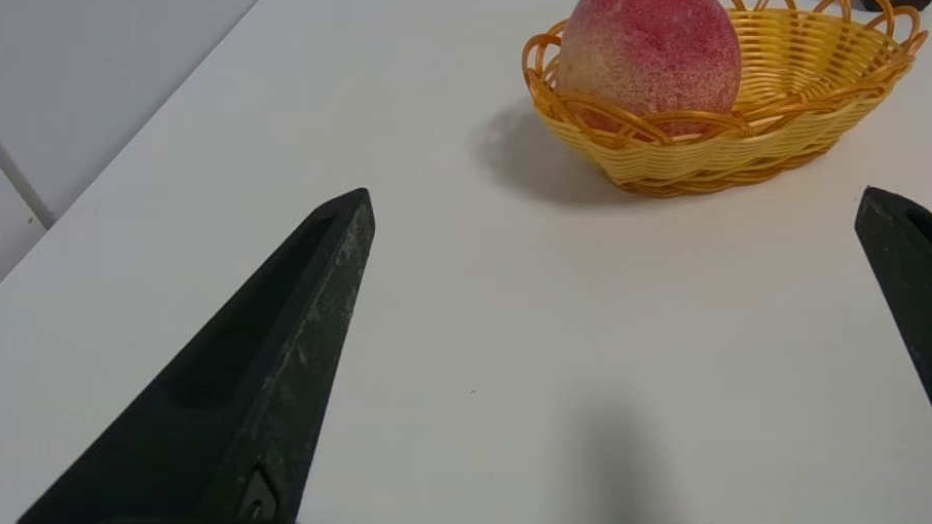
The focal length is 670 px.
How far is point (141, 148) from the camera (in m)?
0.35
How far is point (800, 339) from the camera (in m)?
0.23
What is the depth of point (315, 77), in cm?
40.4
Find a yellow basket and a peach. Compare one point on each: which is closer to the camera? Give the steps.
Yellow basket: pixel (824, 62), depth: about 32.7 cm
Peach: pixel (650, 46), depth: about 24.8 cm
Comparison: 24.8 < 32.7
Closer: peach
